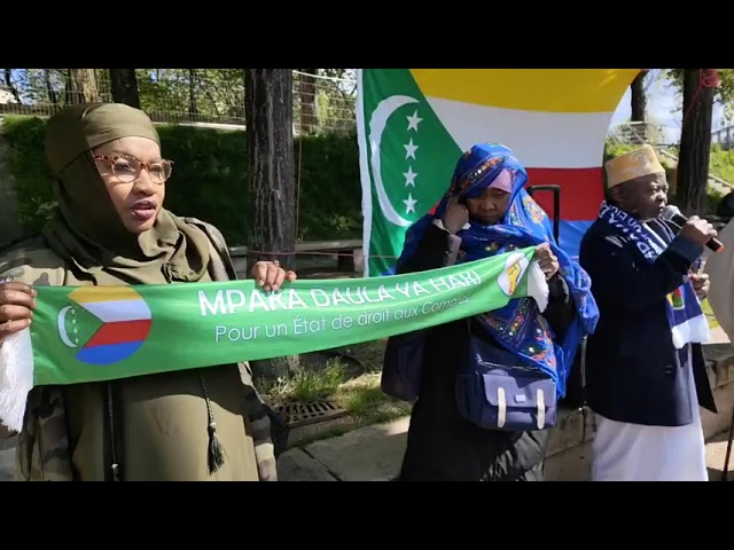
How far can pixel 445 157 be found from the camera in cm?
398

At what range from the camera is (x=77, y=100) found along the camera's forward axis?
8500 mm

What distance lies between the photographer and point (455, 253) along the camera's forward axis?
219 centimetres

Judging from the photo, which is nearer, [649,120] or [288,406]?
[288,406]

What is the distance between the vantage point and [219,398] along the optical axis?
1.76 m

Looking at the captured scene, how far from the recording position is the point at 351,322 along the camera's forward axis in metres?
2.08

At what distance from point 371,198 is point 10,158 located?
780 cm

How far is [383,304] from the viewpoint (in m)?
2.13

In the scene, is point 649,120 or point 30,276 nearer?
point 30,276

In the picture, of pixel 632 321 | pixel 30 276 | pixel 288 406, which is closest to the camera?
pixel 30 276

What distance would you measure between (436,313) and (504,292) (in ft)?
0.96

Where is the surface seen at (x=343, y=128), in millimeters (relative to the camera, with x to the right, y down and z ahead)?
(-405, -2520, 9695)

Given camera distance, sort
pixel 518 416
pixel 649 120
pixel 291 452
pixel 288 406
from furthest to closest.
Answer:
pixel 649 120 → pixel 288 406 → pixel 291 452 → pixel 518 416

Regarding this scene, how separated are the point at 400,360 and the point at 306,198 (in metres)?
9.69

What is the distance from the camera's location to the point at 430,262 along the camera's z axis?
2203 millimetres

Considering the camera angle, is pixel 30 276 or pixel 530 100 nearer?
pixel 30 276

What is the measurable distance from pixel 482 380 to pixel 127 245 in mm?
1297

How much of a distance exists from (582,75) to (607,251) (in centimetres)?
274

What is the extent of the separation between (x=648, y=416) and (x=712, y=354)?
2.06m

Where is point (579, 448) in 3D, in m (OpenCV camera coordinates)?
(1.30, 1.06, 3.43)

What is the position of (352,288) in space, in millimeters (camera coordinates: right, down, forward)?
(-54, 50, 2123)

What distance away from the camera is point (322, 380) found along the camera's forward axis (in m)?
4.12

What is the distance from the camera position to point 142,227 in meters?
1.62
